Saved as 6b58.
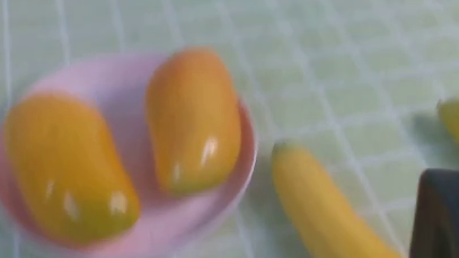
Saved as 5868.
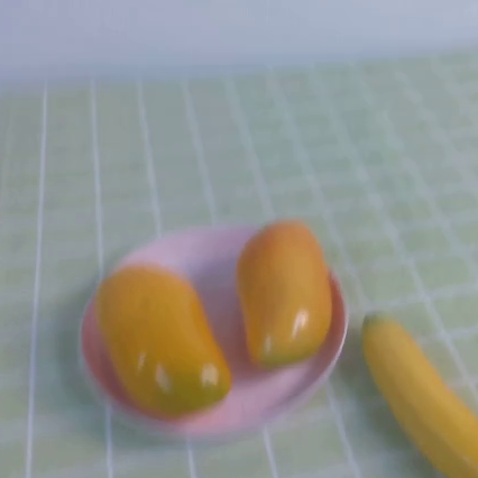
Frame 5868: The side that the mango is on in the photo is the left.
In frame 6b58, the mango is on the left.
